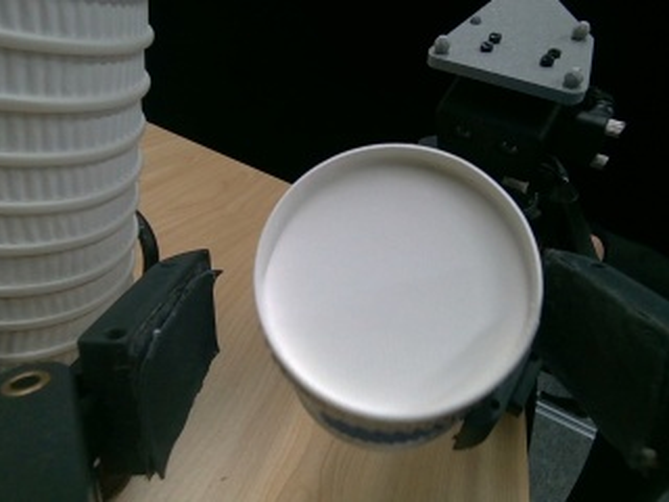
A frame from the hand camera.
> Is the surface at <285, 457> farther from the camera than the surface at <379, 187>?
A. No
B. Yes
B
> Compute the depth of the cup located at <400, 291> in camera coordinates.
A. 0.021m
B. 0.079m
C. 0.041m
B
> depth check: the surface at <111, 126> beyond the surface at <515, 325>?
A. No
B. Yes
B
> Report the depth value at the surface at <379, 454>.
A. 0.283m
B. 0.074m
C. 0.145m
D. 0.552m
A
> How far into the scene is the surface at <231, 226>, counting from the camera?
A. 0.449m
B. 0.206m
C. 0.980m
A
